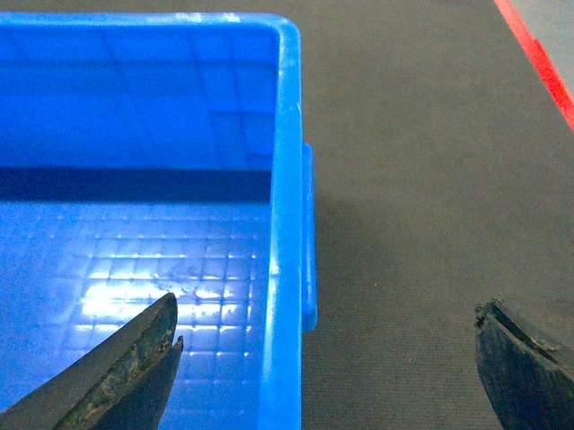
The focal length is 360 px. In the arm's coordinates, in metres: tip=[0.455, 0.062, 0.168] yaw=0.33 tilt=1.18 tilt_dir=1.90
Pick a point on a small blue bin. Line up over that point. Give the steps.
Small blue bin: at (156, 160)
Spot straight below the gripper: (307, 418)
Error right in the image ≈ -0.155 m
Error up in the image ≈ 0.231 m
Image right, in the arm's axes = (cos(yaw), sin(yaw)) = (cos(0.33), sin(0.33)) = (0.946, 0.324)
Image up, in the arm's axes = (-sin(yaw), cos(yaw)) = (-0.324, 0.946)
Move = error right × image right + error up × image up = -0.155 × (0.946, 0.324) + 0.231 × (-0.324, 0.946) = (-0.221, 0.168) m
Target = tip + move = (0.455, 0.062) + (-0.221, 0.168) = (0.234, 0.230) m
Distance to move = √((-0.221)² + 0.168²) = 0.278 m
Lined up already (within 0.02 m)? 0.278 ≥ 0.02, so no
